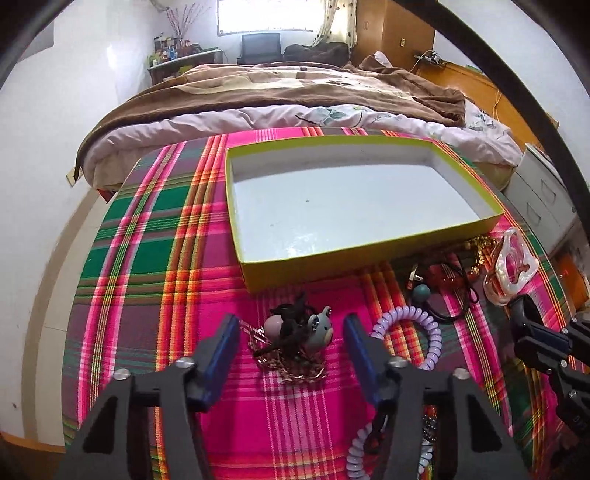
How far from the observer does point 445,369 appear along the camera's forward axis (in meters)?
0.114

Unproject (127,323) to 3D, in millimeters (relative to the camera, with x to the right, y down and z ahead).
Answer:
(-120, 47, 128)

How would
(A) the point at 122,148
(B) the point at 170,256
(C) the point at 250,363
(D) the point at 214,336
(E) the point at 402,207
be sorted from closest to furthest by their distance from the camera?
(D) the point at 214,336
(C) the point at 250,363
(B) the point at 170,256
(E) the point at 402,207
(A) the point at 122,148

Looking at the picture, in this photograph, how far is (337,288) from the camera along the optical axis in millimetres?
152

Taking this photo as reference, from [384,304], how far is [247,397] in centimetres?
10.6

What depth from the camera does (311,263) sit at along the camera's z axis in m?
0.132

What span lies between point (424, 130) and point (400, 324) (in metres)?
0.717

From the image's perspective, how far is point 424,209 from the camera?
20.3 centimetres

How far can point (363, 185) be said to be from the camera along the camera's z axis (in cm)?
22.0

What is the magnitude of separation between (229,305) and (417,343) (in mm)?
128

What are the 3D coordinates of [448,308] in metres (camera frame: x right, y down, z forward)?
(0.120, 0.038, 0.142)

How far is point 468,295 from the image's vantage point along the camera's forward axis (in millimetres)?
145

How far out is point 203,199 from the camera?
0.673 ft

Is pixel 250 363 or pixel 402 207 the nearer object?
pixel 250 363

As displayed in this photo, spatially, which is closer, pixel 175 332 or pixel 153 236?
pixel 175 332

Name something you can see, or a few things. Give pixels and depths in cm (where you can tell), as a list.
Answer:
- brown blanket (295, 96): 60.3 cm
- chain (298, 373)
- yellow-green box (369, 259): 14.8 cm

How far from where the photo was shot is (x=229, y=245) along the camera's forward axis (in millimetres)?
172

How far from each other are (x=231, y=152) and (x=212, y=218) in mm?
74
